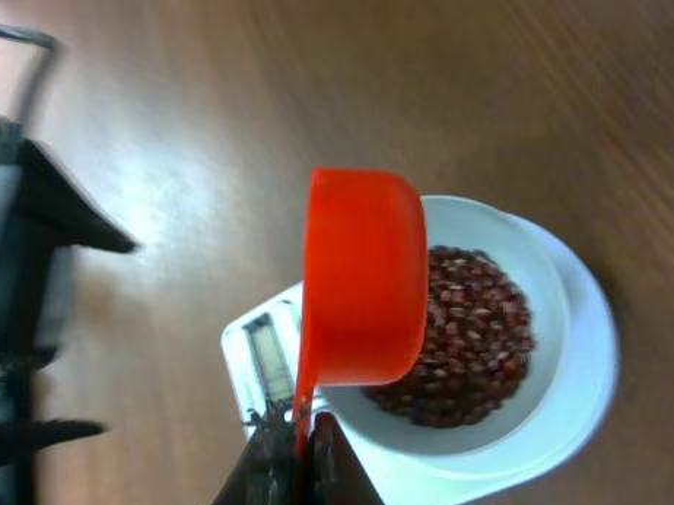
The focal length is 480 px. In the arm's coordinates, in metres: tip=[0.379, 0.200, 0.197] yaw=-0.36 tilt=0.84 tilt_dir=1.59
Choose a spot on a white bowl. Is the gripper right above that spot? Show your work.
White bowl: pixel (467, 225)
Where the gripper would land: (429, 430)
Error right in the image ≈ 0.028 m
Error up in the image ≈ 0.098 m
Image right, in the arm's axes = (cos(yaw), sin(yaw)) = (cos(-0.36), sin(-0.36)) = (0.936, -0.352)
Image up, in the arm's axes = (-sin(yaw), cos(yaw)) = (0.352, 0.936)
Move = error right · image right + error up · image up = 0.028 · (0.936, -0.352) + 0.098 · (0.352, 0.936) = (0.061, 0.082) m
Target = tip + move = (0.379, 0.200) + (0.061, 0.082) = (0.440, 0.282) m
Distance to move = √(0.061² + 0.082²) = 0.102 m
Lined up (within 0.02 m)? 0.102 ≥ 0.02, so no
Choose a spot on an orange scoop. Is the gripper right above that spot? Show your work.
Orange scoop: pixel (363, 315)
Where the gripper would land: (429, 430)
Error right in the image ≈ 0.014 m, ignoring height (the point only appears left of the landing spot because of the viewpoint)
Error up in the image ≈ 0.023 m
Image right, in the arm's axes = (cos(yaw), sin(yaw)) = (cos(-0.36), sin(-0.36)) = (0.936, -0.352)
Image up, in the arm's axes = (-sin(yaw), cos(yaw)) = (0.352, 0.936)
Move = error right · image right + error up · image up = 0.014 · (0.936, -0.352) + 0.023 · (0.352, 0.936) = (0.021, 0.017) m
Target = tip + move = (0.379, 0.200) + (0.021, 0.017) = (0.400, 0.217) m
Distance to move = √(0.021² + 0.017²) = 0.027 m
Lined up (within 0.02 m)? 0.027 ≥ 0.02, so no
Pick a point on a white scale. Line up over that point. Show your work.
White scale: pixel (422, 489)
Where the gripper would land: (429, 430)
Error right in the image ≈ -0.011 m
Error up in the image ≈ -0.030 m
Image right, in the arm's axes = (cos(yaw), sin(yaw)) = (cos(-0.36), sin(-0.36)) = (0.936, -0.352)
Image up, in the arm's axes = (-sin(yaw), cos(yaw)) = (0.352, 0.936)
Move = error right · image right + error up · image up = -0.011 · (0.936, -0.352) + (-0.030) · (0.352, 0.936) = (-0.021, -0.024) m
Target = tip + move = (0.379, 0.200) + (-0.021, -0.024) = (0.358, 0.176) m
Distance to move = √((-0.021)² + (-0.024)²) = 0.032 m
Lined up before the move (within 0.02 m)? 0.032 ≥ 0.02, so no
